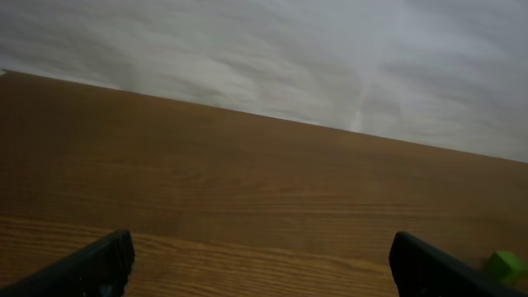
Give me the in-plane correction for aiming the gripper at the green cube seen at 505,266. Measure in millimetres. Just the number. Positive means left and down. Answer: (-304, +204)
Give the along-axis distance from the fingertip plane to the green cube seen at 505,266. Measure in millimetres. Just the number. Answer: 170
